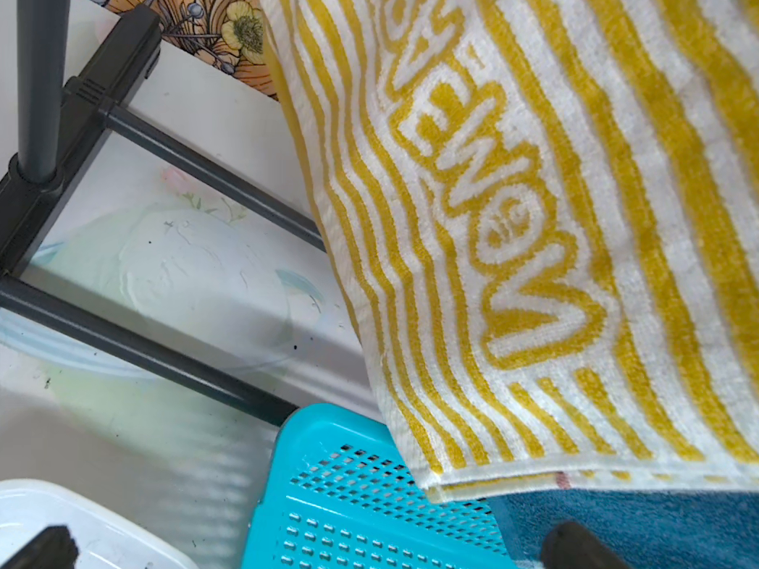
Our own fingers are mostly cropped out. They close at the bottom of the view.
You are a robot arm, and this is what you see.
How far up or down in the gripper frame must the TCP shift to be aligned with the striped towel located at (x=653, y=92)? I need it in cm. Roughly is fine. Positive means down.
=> -7
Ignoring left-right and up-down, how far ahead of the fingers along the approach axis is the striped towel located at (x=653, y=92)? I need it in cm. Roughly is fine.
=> 5
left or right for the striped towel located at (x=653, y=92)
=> right
